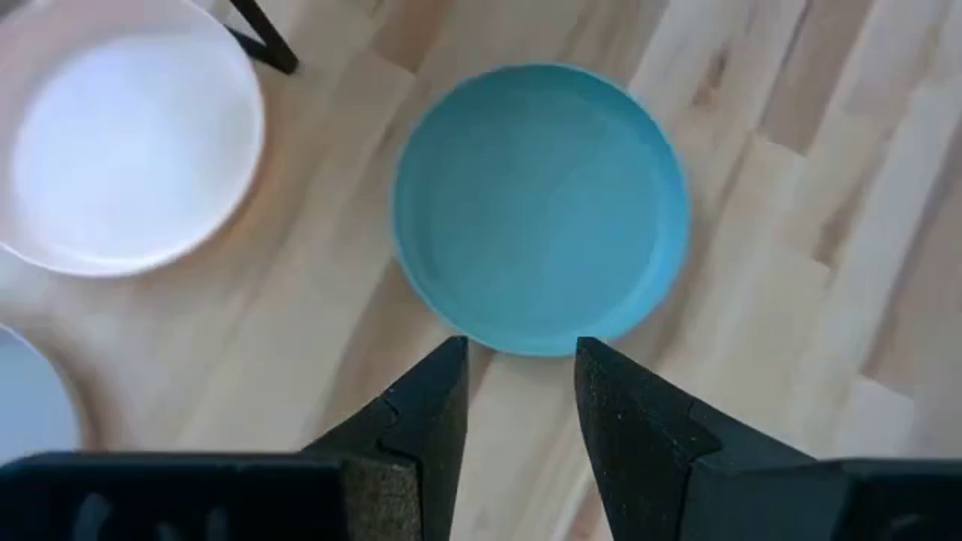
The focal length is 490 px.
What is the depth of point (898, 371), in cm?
32.1
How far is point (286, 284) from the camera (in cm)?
31.0
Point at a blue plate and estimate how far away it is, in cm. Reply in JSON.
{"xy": [543, 197], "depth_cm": 32.2}
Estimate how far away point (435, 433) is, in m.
0.064
